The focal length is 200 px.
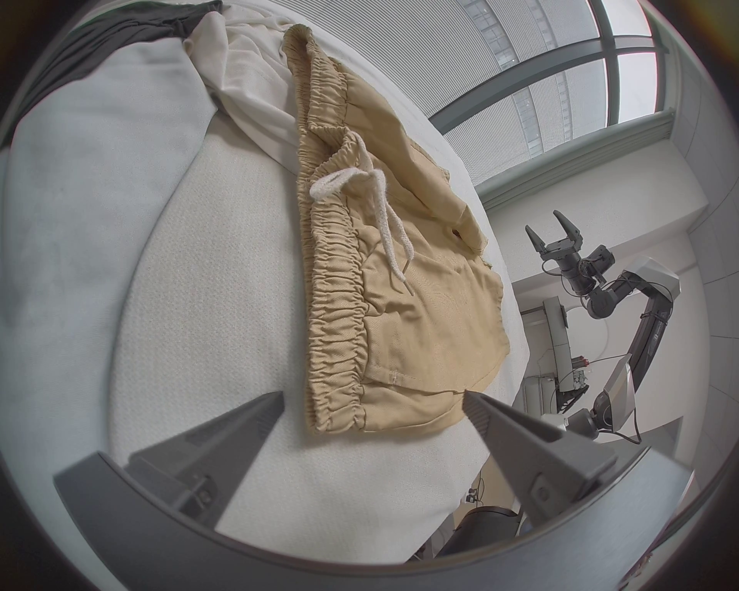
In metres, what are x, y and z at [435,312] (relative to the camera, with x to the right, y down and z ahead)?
(0.071, 0.017, 0.206)

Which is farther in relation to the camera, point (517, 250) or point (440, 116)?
point (517, 250)

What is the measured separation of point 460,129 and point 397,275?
5.302 ft

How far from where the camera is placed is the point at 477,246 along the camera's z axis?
0.333 m

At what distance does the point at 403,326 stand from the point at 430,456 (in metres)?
0.116

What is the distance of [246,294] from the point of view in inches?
3.31

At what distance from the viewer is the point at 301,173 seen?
0.108 meters

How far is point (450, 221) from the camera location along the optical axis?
246mm

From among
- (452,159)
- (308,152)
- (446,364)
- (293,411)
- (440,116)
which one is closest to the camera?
(293,411)

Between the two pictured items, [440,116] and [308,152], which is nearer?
[308,152]

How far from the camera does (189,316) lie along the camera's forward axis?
0.211ft

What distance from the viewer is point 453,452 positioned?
0.524ft

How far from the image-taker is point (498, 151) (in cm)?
121.2

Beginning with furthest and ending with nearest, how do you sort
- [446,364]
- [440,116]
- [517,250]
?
[517,250]
[440,116]
[446,364]

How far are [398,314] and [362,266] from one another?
0.133 ft

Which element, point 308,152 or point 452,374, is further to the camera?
point 452,374

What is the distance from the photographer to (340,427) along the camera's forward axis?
0.085 m

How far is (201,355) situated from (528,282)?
2.205 m

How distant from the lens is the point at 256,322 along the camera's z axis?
0.084 metres

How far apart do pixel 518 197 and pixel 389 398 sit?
7.530ft

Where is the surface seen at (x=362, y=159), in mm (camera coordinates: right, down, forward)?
(-4, -86, 110)

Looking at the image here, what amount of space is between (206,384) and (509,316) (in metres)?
0.718

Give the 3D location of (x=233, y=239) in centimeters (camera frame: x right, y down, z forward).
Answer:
(-6.7, -2.8, 8.5)
